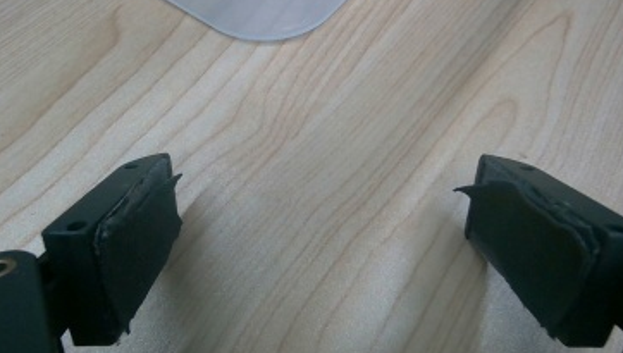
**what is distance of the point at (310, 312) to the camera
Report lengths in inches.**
About 4 in.

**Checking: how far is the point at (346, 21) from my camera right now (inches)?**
About 5 in.

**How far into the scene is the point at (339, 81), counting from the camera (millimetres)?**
It's about 122 mm away.

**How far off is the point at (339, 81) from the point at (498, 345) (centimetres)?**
Roughly 9 cm.

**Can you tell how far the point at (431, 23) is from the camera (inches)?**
5 in.

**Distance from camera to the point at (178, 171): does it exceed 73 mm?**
Yes

